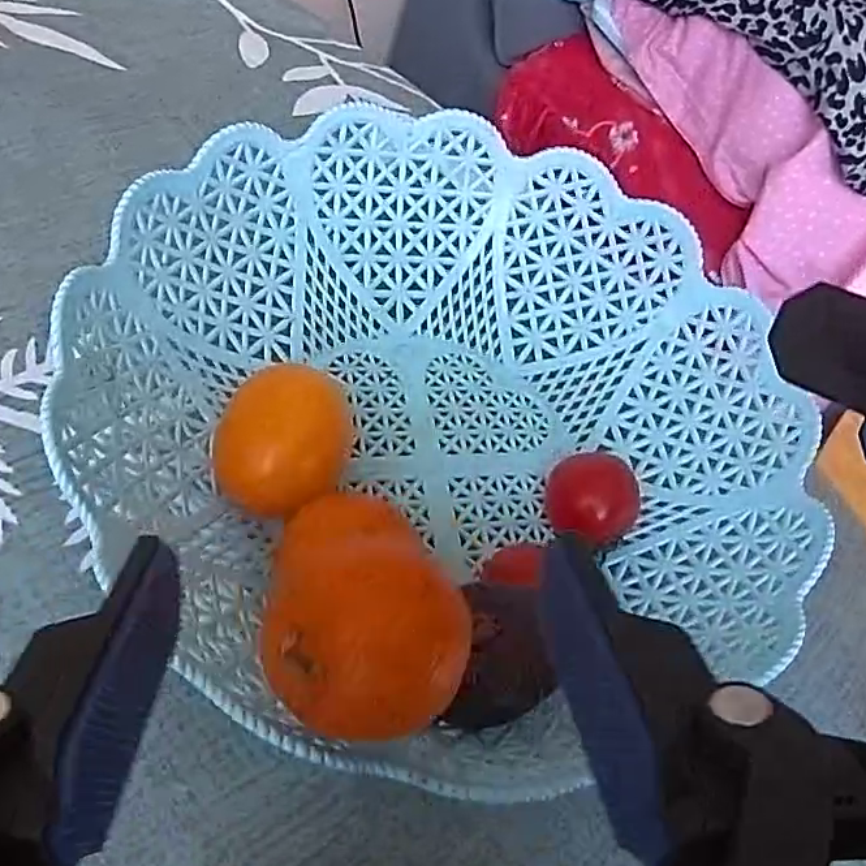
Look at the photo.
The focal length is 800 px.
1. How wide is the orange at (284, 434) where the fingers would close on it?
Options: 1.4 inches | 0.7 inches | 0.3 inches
1.4 inches
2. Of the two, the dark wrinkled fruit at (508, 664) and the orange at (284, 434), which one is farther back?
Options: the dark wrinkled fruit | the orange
the orange
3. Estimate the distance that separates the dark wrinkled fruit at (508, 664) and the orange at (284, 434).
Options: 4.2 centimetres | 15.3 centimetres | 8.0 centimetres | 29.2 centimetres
8.0 centimetres
